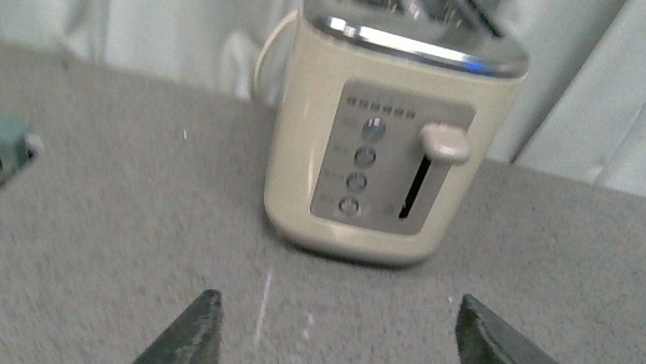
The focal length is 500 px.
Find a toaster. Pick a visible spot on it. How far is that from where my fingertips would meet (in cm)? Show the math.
Where the fingertips would meet: at (338, 307), depth ≈ 10.2 cm
Toaster: at (406, 75), depth ≈ 29.4 cm
Ahead = object depth - fingertip depth = 29.4 - 10.2 = 19.2 cm
Right of the fingertips ≈ 6.0 cm
Down from the fingertips ≈ -10.2 cm
Total distance = sqrt(ahead^2 + right^2 + down^2) = sqrt(19.2^2 + 6.0^2 + (-10.2)^2) = 22.6 cm
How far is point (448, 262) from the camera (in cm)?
43.2
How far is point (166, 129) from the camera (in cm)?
52.2
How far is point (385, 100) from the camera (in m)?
0.304
